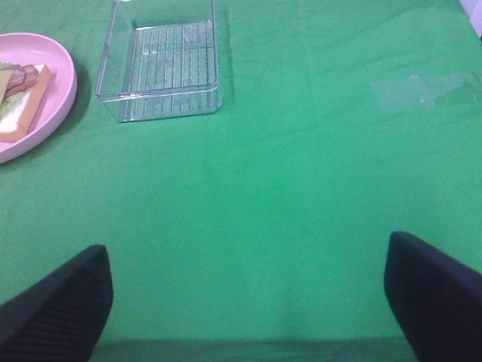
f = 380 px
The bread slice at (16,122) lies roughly 0.39 metres from the fingertips.
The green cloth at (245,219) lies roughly 0.24 metres from the fingertips.
